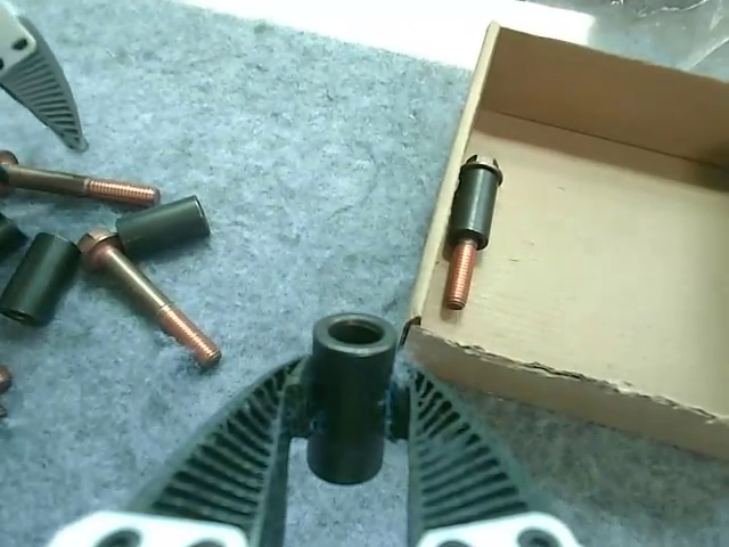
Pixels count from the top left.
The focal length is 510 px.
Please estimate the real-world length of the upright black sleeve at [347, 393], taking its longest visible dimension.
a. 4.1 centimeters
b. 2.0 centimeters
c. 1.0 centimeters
a. 4.1 centimeters

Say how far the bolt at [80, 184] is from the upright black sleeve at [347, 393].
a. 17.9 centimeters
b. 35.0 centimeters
a. 17.9 centimeters

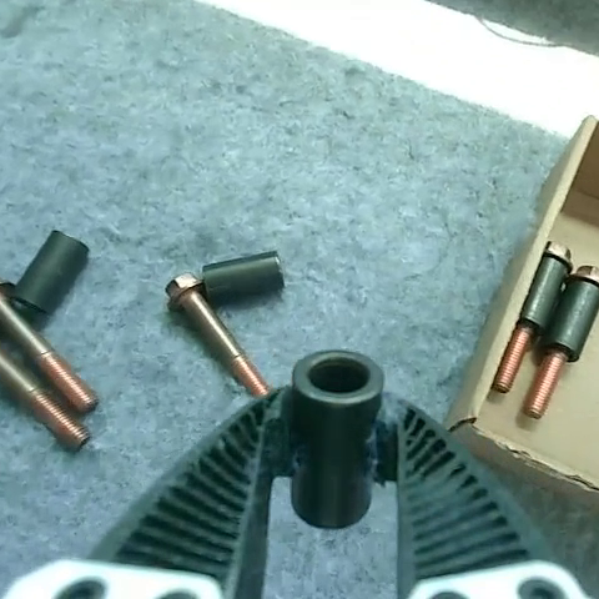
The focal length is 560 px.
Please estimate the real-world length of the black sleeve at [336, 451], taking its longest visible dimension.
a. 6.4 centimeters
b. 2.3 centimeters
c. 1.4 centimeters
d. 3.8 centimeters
d. 3.8 centimeters

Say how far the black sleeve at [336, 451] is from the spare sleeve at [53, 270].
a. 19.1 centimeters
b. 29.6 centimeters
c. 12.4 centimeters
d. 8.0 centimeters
a. 19.1 centimeters

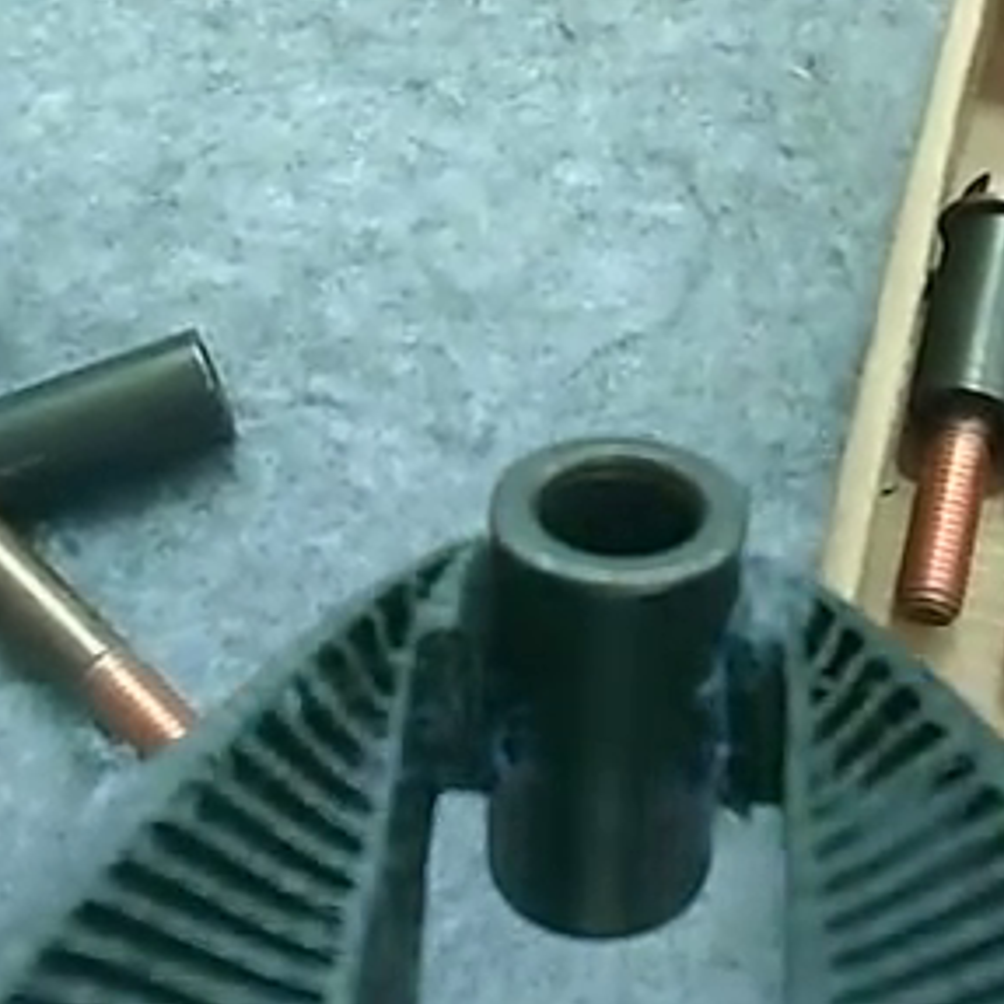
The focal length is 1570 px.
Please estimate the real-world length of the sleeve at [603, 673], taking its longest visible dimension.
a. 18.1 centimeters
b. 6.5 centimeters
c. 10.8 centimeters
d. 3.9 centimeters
d. 3.9 centimeters

